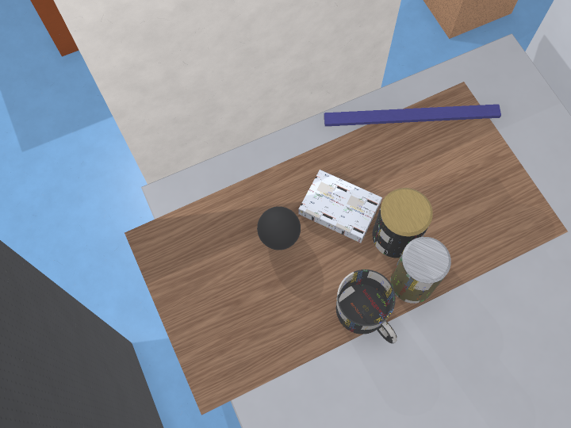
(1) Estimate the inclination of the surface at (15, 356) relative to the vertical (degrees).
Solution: Approx. 0 degrees.
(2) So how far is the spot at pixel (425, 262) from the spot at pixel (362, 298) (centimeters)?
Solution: Approx. 13.8cm.
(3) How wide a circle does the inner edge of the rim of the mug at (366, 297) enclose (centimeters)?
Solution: Approx. 7.8cm.
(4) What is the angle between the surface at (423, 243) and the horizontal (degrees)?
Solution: Approx. 0 degrees.
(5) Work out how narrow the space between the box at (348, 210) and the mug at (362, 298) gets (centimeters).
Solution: Approx. 6.5cm.
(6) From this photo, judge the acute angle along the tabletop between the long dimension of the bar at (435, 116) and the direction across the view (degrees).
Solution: Approx. 3 degrees.
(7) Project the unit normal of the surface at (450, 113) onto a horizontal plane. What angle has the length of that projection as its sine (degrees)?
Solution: Approx. 2 degrees.
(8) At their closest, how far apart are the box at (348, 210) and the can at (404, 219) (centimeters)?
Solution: Approx. 0.7cm.
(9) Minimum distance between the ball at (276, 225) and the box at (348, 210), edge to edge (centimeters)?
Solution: Approx. 1.5cm.
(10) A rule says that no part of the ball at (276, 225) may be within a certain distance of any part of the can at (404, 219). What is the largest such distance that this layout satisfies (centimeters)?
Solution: Approx. 11.3cm.
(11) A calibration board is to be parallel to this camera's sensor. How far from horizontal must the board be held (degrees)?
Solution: Approx. 21 degrees.
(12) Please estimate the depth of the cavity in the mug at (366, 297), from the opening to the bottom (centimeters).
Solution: Approx. 6.4cm.
